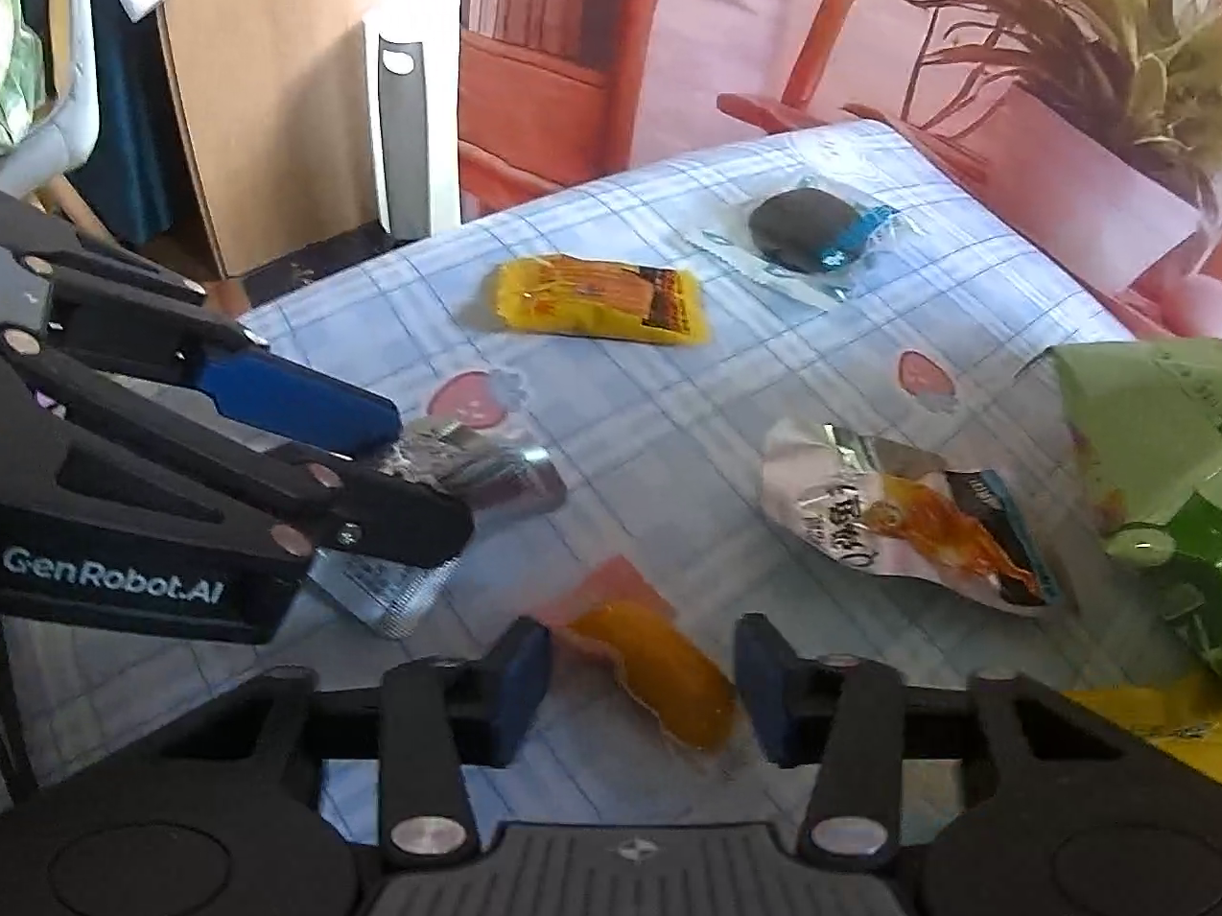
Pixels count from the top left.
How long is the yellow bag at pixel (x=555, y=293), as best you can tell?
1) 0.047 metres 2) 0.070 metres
2
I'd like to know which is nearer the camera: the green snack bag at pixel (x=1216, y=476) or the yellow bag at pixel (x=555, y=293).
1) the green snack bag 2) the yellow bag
1
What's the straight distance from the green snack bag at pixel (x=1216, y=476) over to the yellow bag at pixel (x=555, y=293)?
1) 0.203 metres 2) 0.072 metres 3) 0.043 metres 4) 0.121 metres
1
